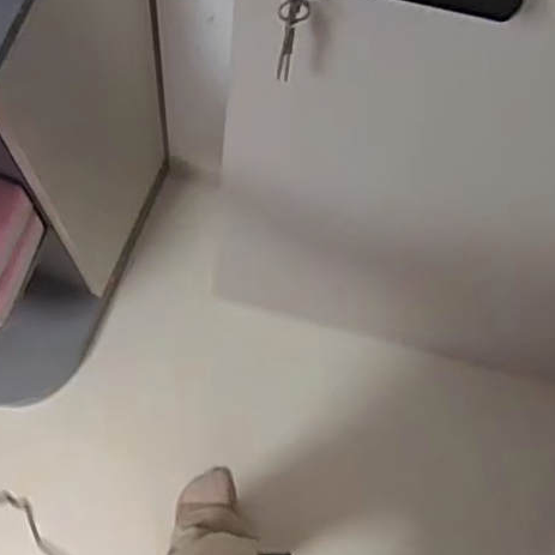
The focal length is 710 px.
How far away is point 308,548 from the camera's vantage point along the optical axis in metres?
1.39

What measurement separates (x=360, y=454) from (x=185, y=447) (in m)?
0.35

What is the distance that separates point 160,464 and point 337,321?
0.45 m

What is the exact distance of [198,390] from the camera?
1.39m

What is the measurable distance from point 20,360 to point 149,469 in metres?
0.33

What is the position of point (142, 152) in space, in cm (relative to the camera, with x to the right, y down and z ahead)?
(-22.8, -20.4, 118.6)

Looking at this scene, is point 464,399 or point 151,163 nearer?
point 151,163

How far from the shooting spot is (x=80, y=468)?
1335mm

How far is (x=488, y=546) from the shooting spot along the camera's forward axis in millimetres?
1318

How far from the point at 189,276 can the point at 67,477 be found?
46.1cm

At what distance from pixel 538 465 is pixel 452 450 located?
0.486ft

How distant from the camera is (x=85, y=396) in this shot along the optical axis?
1.34 metres

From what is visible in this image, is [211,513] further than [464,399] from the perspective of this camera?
No

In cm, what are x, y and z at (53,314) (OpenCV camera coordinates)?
(-42.8, 7.3, 131.4)

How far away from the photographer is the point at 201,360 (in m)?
1.39

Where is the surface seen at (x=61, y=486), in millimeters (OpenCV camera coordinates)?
(-421, 409, 1321)

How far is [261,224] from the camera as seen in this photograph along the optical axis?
128.5 cm

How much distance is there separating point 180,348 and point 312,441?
0.32 metres

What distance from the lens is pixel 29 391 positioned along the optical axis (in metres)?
1.31

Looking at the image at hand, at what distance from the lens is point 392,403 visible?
1.40 metres
